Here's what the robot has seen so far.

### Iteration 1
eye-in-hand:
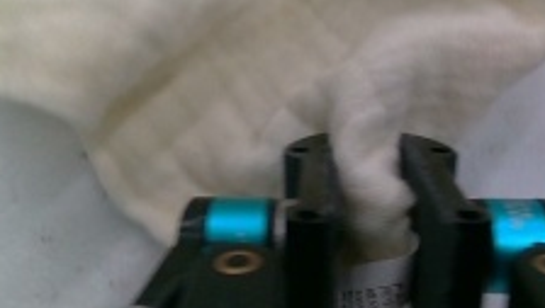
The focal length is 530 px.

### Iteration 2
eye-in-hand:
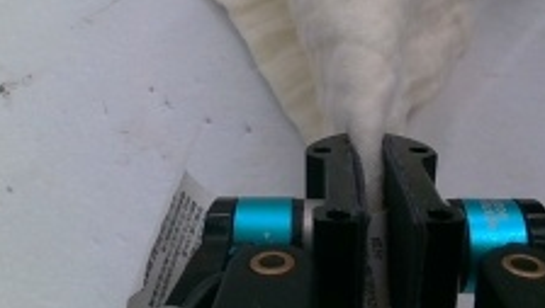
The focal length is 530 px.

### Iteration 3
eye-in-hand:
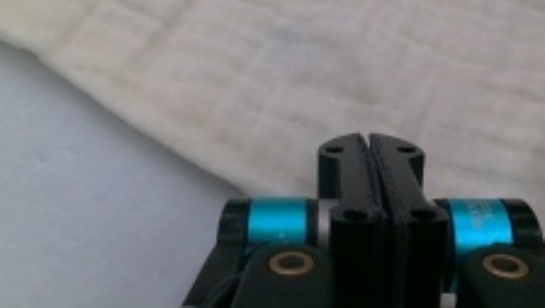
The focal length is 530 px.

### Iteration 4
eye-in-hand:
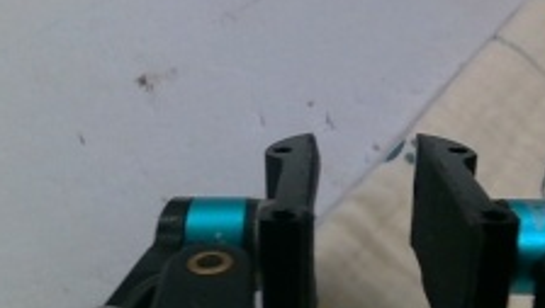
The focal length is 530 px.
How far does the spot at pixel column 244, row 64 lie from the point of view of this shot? roughly 0.18m
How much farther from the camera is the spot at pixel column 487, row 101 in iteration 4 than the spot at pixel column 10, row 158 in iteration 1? 0.03m
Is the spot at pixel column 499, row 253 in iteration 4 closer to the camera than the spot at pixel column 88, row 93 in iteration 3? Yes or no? yes
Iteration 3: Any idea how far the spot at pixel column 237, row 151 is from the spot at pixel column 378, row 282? roughly 0.06m
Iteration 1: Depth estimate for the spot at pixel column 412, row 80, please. roughly 0.09m
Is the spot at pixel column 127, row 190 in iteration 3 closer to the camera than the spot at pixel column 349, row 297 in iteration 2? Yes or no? no
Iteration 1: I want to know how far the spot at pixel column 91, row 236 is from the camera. roughly 0.12m
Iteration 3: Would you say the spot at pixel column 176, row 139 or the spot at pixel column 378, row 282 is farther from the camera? the spot at pixel column 176, row 139
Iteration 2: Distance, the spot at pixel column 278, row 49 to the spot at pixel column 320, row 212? roughly 0.12m
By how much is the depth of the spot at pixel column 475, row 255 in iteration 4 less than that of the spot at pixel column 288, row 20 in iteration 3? 0.07m
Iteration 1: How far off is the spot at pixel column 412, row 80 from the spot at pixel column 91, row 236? roughly 0.07m
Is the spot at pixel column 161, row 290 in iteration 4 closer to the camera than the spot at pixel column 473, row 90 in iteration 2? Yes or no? yes
